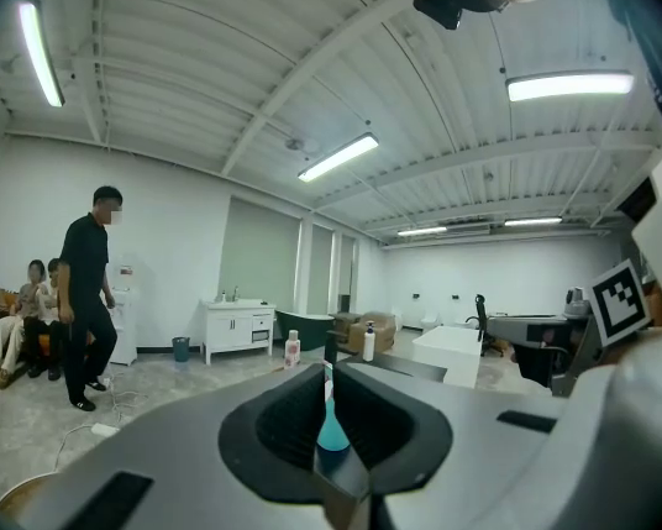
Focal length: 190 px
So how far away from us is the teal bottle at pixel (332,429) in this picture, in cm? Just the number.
33.1

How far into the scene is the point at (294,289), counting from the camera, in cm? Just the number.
360.3

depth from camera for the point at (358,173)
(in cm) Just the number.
267.6

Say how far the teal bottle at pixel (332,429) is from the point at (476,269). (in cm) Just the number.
505.6

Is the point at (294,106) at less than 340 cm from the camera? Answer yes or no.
yes

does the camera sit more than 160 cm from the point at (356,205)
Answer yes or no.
yes

